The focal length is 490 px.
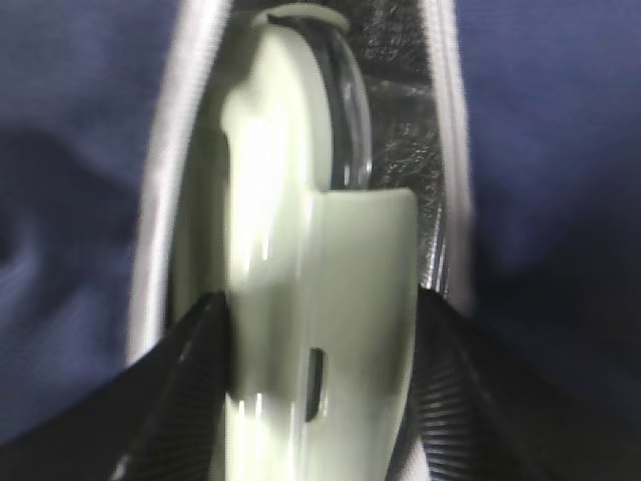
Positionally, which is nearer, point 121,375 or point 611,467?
point 611,467

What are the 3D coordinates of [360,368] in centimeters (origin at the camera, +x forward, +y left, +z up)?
(10.2, -0.8, -3.0)

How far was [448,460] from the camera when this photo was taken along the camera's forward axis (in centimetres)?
9.2

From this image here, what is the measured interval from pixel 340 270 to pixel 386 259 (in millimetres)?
10

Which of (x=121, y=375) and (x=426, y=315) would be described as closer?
(x=121, y=375)

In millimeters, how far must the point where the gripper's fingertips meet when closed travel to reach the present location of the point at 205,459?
38

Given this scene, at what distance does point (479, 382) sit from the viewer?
79 mm

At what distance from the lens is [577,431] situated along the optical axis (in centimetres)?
6.5

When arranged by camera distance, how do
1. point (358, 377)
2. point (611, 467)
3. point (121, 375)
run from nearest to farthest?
point (611, 467) < point (121, 375) < point (358, 377)

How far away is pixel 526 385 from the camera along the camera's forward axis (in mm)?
78

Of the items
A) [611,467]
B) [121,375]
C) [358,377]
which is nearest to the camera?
[611,467]

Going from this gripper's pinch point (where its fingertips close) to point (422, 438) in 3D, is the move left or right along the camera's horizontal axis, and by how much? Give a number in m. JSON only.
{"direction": "right", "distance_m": 0.023}

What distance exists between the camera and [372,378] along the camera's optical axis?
0.339 ft

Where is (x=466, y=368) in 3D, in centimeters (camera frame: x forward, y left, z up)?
(8.3, -2.4, -2.5)

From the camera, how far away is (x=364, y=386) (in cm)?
10.3

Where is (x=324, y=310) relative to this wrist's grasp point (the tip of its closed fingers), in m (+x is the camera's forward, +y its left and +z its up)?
(-0.023, -0.001, 0.008)

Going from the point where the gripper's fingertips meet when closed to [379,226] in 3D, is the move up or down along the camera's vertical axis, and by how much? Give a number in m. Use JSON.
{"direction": "up", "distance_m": 0.024}

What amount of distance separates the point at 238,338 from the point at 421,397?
4.2 cm

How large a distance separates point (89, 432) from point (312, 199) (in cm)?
5.2

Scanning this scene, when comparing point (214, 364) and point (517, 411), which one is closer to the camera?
point (517, 411)

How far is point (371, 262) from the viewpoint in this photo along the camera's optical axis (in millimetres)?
99

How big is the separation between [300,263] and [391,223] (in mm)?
20

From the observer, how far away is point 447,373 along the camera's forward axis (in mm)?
91

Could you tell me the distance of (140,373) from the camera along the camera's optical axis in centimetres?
8.2

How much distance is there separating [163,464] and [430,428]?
0.055 m

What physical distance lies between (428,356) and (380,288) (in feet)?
0.058

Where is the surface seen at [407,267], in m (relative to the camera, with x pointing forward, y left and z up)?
(0.103, -0.018, -0.010)
